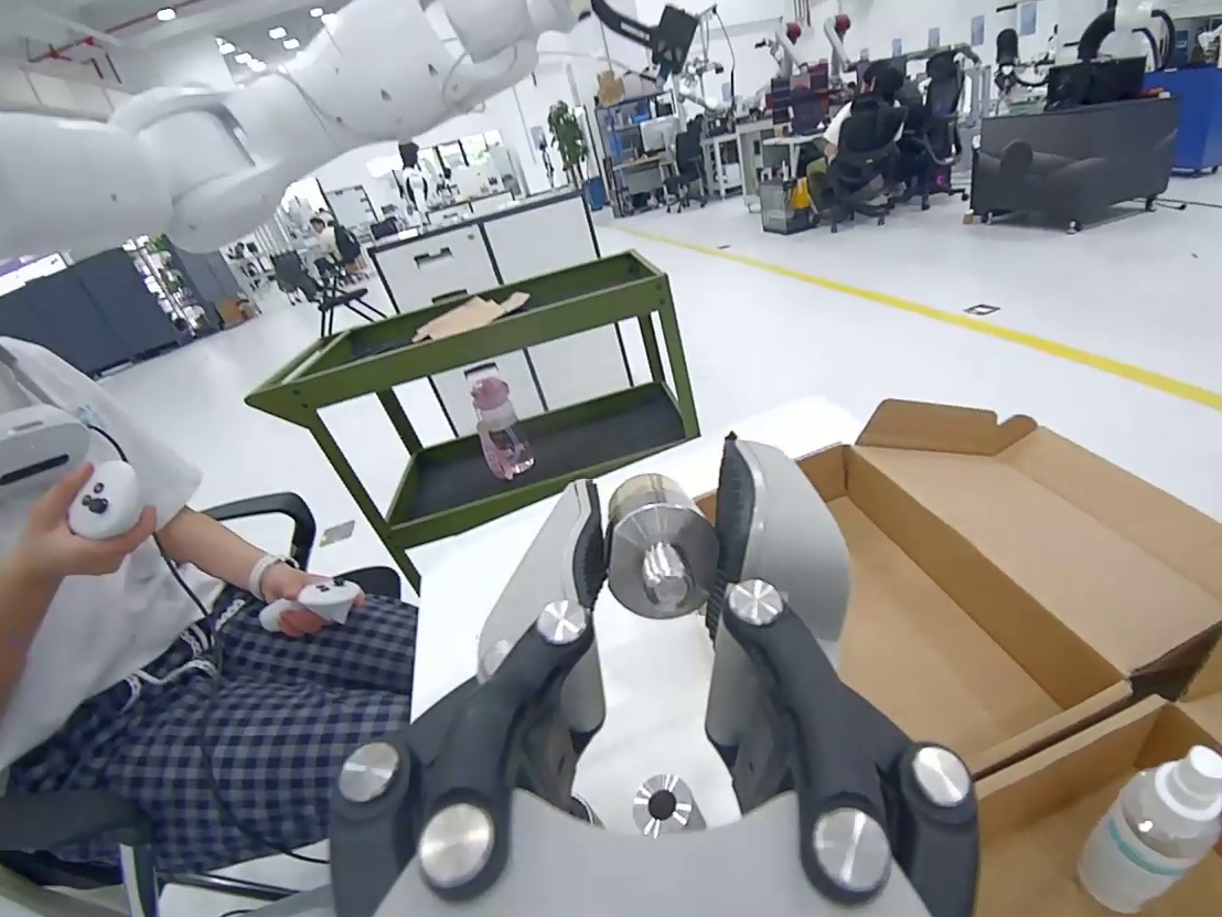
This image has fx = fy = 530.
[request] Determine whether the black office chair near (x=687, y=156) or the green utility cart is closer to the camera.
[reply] the green utility cart
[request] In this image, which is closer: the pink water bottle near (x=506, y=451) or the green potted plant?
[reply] the pink water bottle
